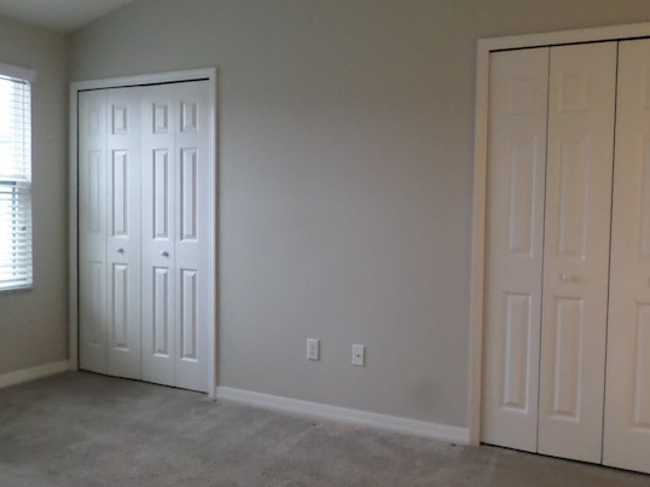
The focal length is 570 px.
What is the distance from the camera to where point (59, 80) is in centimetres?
413

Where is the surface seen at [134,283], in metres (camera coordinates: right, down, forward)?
(-1.32, 0.28, 3.99)

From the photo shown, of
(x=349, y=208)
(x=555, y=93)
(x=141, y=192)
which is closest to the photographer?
(x=555, y=93)

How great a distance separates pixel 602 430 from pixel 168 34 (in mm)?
3441

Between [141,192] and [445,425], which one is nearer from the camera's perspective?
[445,425]

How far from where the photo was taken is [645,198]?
2618mm

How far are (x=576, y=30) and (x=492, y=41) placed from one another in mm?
392

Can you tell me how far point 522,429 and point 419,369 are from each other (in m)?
0.59

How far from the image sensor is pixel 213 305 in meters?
3.66

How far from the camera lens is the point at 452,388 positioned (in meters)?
3.04

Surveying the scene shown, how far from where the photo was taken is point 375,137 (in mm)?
3162

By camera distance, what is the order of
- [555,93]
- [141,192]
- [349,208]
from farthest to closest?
[141,192]
[349,208]
[555,93]

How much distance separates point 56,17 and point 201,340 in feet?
7.87

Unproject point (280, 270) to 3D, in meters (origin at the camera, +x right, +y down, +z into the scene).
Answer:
(-0.27, 0.16, 3.47)

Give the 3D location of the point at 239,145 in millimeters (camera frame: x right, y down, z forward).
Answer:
(-529, -609, 3551)

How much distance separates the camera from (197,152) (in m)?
3.70

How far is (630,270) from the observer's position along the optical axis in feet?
8.72

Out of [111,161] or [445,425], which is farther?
[111,161]

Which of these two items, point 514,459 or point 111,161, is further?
point 111,161

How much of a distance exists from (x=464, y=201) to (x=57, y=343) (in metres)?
3.10

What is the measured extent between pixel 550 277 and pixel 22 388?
11.1ft

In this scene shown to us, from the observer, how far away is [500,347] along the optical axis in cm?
294

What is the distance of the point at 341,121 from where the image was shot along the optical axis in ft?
10.7
